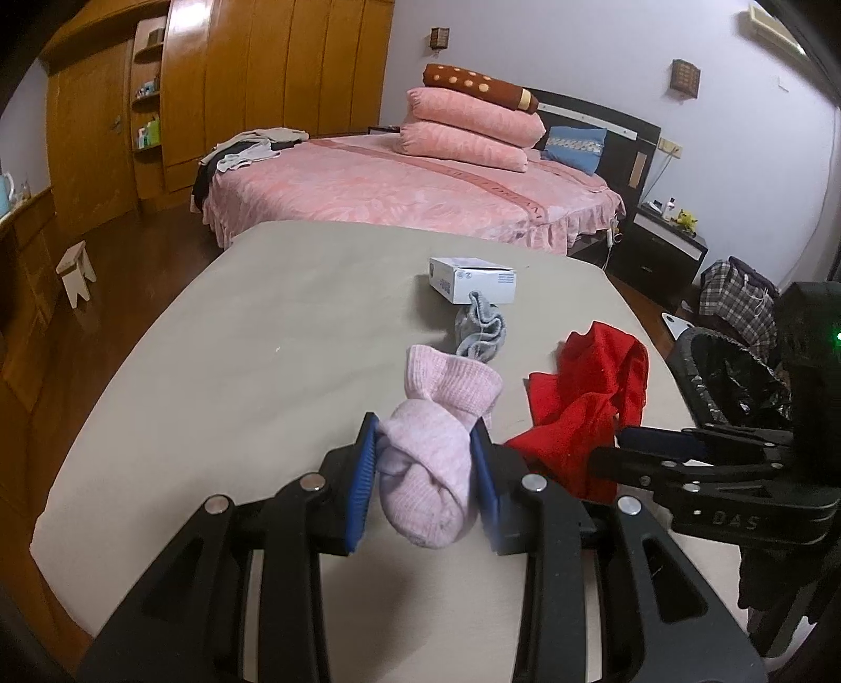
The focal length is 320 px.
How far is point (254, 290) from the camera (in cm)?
31.1
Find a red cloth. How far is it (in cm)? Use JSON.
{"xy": [600, 382], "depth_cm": 23.3}
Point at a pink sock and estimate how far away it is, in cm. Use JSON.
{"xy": [424, 442], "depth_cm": 9.6}
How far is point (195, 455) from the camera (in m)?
0.168
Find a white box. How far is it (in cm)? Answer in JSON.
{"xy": [453, 278], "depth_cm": 24.9}
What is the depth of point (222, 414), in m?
0.196
